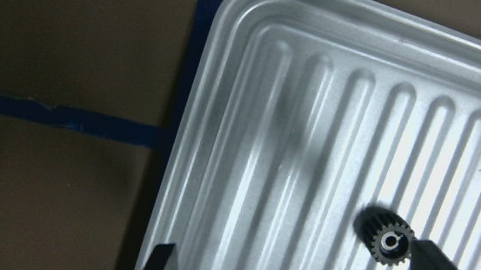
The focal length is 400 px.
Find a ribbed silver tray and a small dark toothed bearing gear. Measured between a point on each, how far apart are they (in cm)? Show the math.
Ribbed silver tray: at (336, 102), depth: about 17.8 cm
Small dark toothed bearing gear: at (384, 233), depth: about 17.8 cm
Offset across the image: about 6.1 cm
Depth offset = 17.8 - 17.8 = 0.0 cm
Distance = sqrt(offset across the image^2 + depth offset^2) = sqrt(6.1^2 + 0.0^2) = 6.1 cm
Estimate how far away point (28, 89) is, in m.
0.17
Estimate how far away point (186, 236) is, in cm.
17.9
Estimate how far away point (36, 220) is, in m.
0.17
